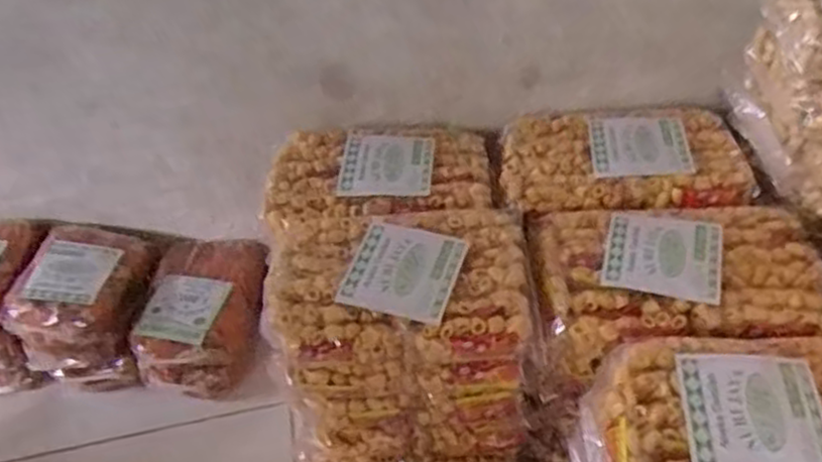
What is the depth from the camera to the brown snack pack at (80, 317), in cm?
100.1
